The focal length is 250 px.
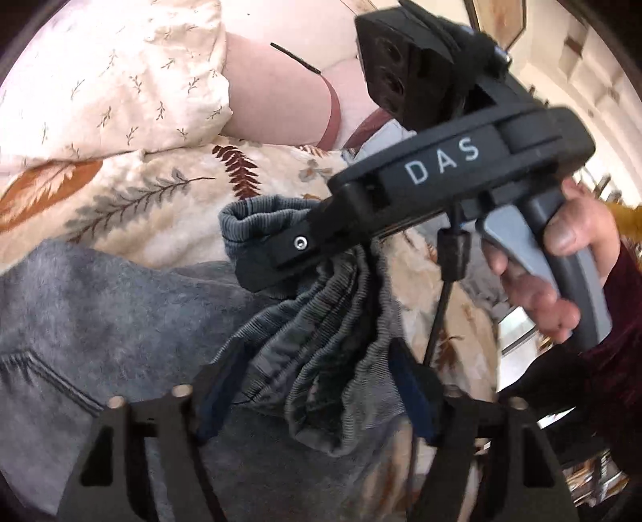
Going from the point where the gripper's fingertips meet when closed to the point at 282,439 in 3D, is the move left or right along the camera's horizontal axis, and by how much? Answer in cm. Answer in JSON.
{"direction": "left", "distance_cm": 2.0}

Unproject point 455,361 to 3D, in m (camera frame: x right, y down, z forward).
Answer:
(0.200, 0.124, 0.300)

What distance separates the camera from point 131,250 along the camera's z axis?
151 millimetres

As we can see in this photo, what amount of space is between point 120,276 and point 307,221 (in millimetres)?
122

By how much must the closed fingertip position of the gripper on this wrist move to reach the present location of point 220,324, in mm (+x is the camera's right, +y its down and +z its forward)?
(-62, -3, 17)

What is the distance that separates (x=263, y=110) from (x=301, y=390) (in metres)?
0.496

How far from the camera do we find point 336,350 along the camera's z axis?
106mm

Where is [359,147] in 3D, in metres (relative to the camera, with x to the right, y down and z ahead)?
(0.130, -0.388, 0.673)

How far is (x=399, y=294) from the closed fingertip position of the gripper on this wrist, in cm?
22.7

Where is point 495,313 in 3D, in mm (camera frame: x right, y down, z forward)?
(482, 103, 528)

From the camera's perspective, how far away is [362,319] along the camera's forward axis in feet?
0.362

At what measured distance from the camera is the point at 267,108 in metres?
0.409

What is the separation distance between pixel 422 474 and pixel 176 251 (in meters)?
0.291

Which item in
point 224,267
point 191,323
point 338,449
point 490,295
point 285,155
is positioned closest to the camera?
point 338,449

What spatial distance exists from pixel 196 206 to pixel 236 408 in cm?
19.4

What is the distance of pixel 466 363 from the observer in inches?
12.34

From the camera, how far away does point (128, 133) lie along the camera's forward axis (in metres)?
0.188

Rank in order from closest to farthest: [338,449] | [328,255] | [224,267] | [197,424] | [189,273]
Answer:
[197,424] < [328,255] < [338,449] < [189,273] < [224,267]

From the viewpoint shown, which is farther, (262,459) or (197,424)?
(262,459)

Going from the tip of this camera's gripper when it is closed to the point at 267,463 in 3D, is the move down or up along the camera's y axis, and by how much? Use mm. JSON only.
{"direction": "down", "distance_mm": 69}

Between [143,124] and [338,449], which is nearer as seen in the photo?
[338,449]

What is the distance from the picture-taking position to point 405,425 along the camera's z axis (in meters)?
0.182

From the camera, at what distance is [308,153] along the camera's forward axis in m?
0.535

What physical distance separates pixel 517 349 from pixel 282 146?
231.3 cm

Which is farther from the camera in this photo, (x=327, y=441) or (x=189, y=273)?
(x=189, y=273)

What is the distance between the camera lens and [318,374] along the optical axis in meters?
0.109

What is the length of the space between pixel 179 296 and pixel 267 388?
8.1cm
